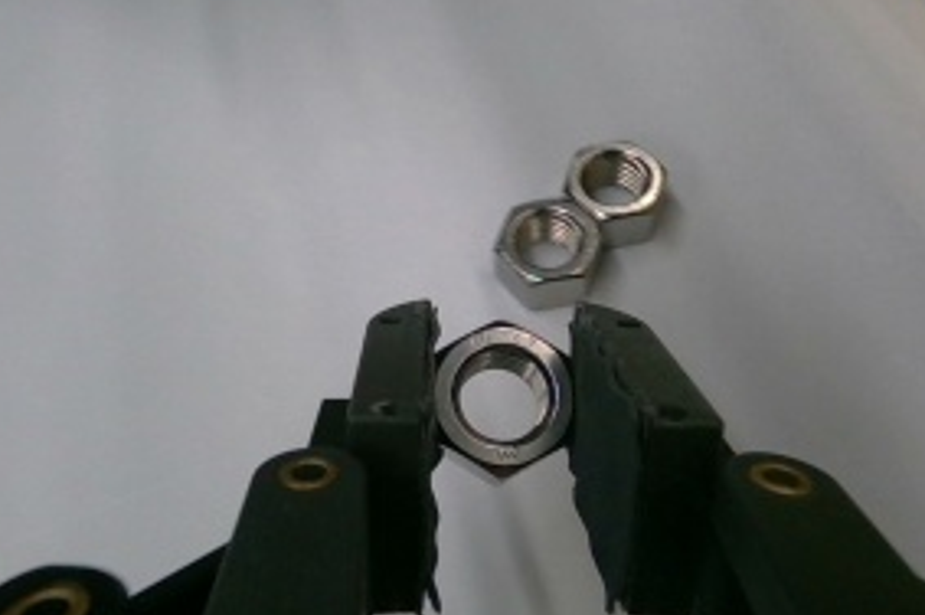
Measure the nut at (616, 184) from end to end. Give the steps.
True span ≈ 2.2 cm
Endpoints: (616, 142), (616, 243)
Span in pixels = 243 - 142 = 101 px
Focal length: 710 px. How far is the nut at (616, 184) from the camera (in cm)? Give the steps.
Depth = focal length · true span / span in pixels = 710 · 2.2 / 101 = 15.5 cm
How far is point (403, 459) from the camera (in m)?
0.073
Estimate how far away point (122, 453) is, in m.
0.153
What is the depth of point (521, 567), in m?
0.132
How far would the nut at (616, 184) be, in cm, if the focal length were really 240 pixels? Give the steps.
Depth = focal length · true span / span in pixels = 240 · 2.2 / 101 = 5.2 cm
